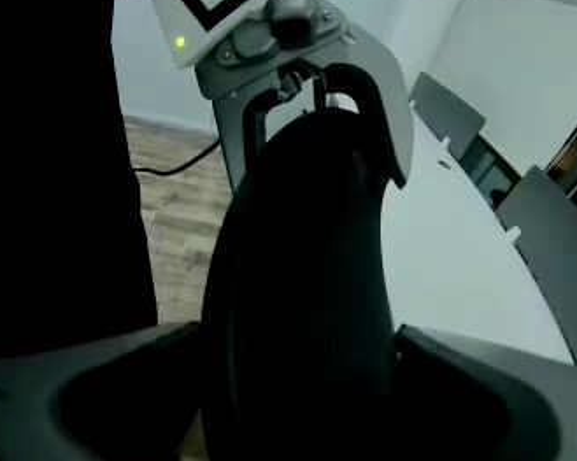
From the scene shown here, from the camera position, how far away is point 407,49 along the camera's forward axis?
151.9 centimetres

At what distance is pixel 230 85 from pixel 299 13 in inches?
2.48

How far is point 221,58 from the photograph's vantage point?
138mm

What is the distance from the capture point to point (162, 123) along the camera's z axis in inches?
78.04

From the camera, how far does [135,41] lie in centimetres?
151.9

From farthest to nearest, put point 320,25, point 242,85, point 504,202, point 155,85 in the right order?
point 155,85, point 504,202, point 242,85, point 320,25

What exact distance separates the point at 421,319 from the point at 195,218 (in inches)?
50.93

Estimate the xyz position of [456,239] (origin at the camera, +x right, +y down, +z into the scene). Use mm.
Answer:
(501, 37, 708)

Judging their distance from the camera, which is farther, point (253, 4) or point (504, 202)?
point (504, 202)

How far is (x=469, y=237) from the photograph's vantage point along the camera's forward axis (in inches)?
28.67

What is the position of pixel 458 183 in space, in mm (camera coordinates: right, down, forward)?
(704, -181, 959)

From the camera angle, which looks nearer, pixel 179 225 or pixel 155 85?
pixel 179 225

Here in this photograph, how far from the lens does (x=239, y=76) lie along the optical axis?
0.145 m

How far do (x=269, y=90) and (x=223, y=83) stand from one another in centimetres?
3.0

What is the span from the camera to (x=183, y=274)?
1.256m

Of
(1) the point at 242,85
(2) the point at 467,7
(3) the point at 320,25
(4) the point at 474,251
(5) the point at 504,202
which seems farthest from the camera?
(2) the point at 467,7

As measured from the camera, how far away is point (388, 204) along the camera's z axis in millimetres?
746

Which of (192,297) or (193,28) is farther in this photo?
(192,297)

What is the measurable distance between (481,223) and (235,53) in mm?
977

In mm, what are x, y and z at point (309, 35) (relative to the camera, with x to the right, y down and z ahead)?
(11, -104, 119)

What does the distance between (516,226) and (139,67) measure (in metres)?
2.508

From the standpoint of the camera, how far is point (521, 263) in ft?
2.300

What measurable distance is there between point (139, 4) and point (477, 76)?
7.547 ft
